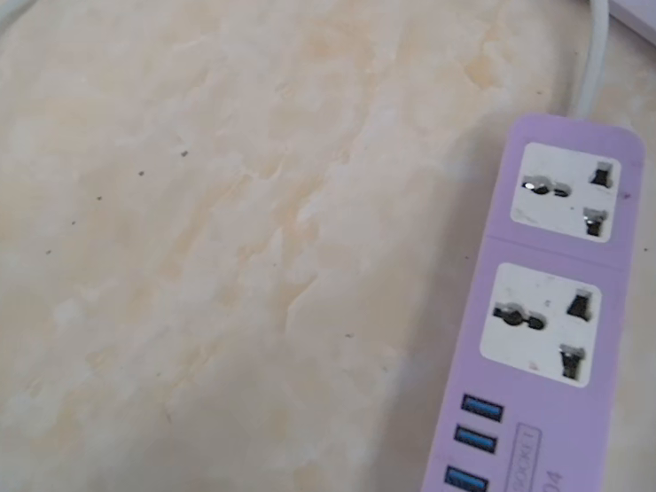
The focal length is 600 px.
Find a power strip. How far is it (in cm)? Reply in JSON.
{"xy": [526, 410], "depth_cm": 17.5}
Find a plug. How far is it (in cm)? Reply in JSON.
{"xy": [567, 181], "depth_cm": 20.6}
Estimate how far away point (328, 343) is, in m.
0.225
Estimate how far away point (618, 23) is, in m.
0.267
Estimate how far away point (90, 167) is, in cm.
28.2
